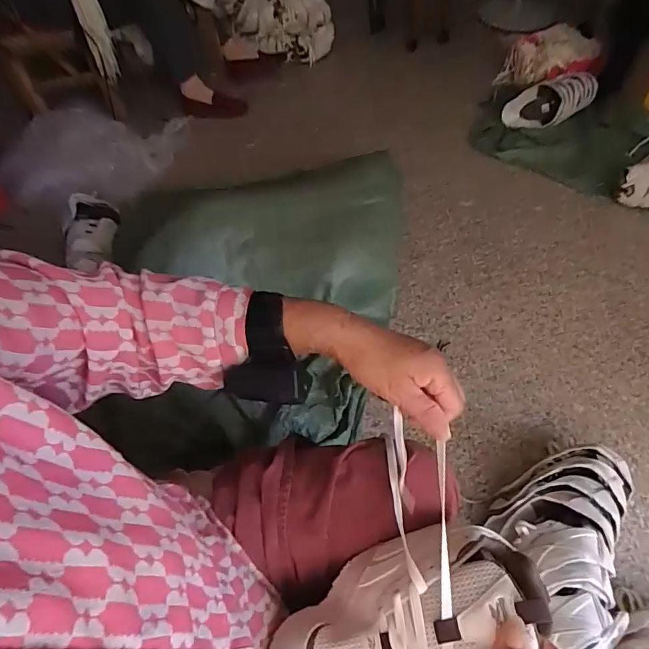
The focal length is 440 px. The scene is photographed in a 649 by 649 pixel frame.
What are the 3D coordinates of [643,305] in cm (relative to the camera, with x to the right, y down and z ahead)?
(81.7, -4.5, 108.0)

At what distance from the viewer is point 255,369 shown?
370 millimetres

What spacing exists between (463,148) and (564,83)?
39.5 centimetres

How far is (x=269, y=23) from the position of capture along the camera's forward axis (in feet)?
5.184

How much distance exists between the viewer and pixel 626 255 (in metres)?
1.167

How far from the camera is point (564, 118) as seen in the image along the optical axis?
5.007 feet

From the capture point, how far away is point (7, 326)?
0.281 m

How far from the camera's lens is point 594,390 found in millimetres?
937

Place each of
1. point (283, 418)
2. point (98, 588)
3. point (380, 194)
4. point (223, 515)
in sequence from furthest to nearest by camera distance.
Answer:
1. point (380, 194)
2. point (283, 418)
3. point (223, 515)
4. point (98, 588)

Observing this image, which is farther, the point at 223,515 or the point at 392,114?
the point at 392,114

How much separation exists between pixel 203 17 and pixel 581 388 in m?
1.547

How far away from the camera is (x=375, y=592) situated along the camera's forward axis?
1.138 ft

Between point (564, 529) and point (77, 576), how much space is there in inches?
27.05

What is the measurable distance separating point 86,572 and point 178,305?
198 mm

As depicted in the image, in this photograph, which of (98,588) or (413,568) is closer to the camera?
(98,588)

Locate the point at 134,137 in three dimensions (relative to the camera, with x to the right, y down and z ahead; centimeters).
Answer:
(-57.8, -56.5, 149.7)

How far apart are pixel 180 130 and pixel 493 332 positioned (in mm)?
1130

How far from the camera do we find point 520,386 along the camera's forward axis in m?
0.959

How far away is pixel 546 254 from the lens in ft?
3.962

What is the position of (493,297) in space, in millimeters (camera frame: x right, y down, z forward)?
(437, -64, 1118)

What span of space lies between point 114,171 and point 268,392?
4.558 ft

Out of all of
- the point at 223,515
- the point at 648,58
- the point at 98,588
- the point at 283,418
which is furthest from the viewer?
the point at 648,58

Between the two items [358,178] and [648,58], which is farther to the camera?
[648,58]
